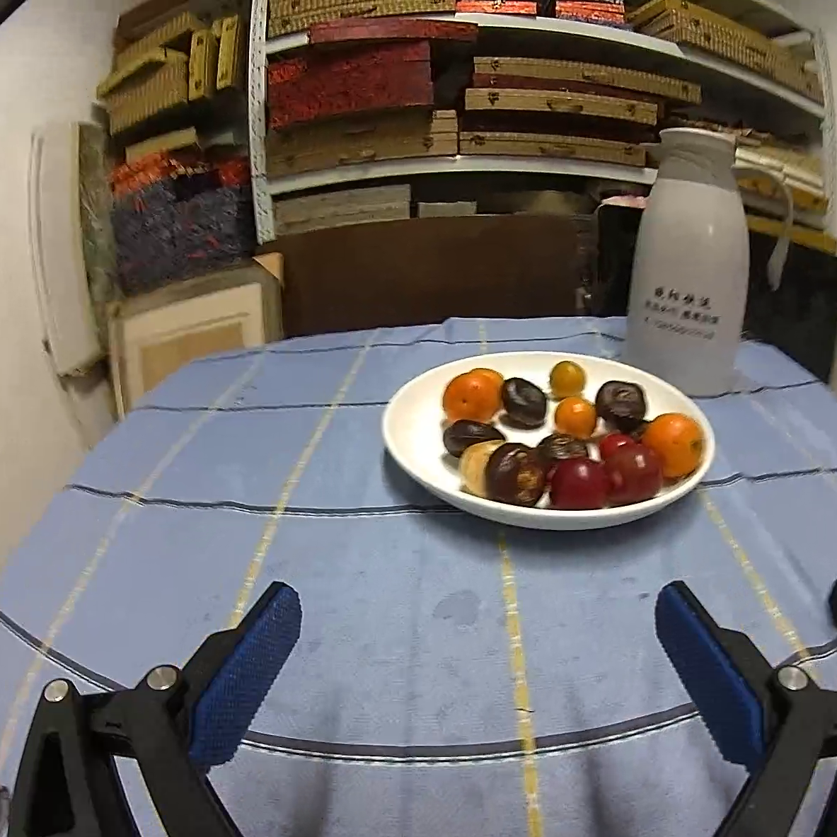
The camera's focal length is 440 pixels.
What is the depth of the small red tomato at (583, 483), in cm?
26.8
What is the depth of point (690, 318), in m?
0.394
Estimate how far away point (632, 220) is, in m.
1.006
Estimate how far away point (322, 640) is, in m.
0.206
